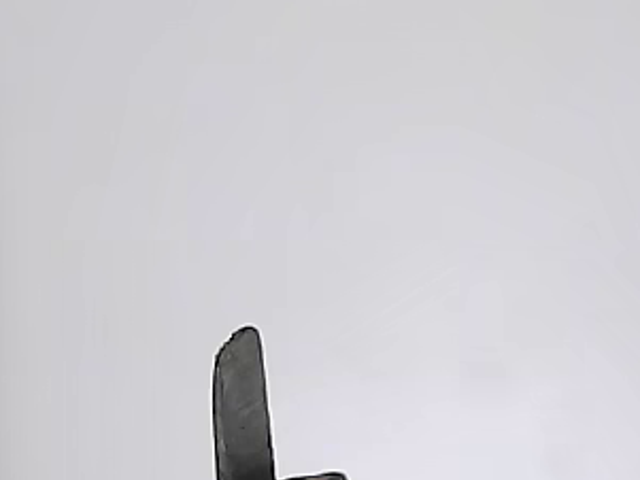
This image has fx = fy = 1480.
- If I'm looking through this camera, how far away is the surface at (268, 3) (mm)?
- Close to 342 millimeters.
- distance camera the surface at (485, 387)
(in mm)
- It's 295 millimeters away.
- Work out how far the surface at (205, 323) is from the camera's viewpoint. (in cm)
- Approximately 30.8 centimeters.
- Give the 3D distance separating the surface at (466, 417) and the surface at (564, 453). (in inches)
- Approximately 0.8 inches.
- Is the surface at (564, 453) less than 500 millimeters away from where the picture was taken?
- yes
